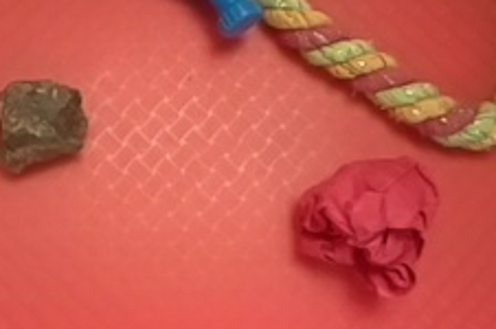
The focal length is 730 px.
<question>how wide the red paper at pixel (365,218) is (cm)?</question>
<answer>4.7 cm</answer>
